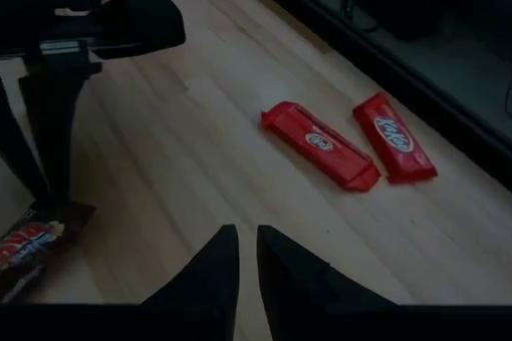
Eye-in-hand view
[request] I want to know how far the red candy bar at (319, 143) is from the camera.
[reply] Approximately 228 millimeters
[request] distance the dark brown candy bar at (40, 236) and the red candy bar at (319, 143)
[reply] Approximately 180 millimeters
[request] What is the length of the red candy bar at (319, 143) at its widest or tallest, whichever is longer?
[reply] Approximately 89 millimeters
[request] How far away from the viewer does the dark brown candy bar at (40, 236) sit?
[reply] Approximately 160 millimeters
